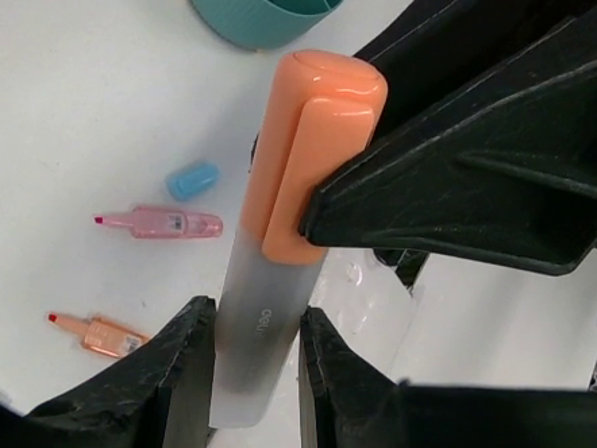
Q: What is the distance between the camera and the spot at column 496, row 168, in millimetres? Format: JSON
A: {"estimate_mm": 121}
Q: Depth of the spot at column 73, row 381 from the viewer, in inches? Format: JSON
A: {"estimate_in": 16.0}
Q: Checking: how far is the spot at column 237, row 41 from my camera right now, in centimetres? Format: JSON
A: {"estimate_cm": 51.9}
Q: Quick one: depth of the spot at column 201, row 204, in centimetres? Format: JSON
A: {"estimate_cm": 49.5}
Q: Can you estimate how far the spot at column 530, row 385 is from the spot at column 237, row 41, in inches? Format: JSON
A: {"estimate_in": 23.3}
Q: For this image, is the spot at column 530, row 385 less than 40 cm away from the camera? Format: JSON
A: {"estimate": false}
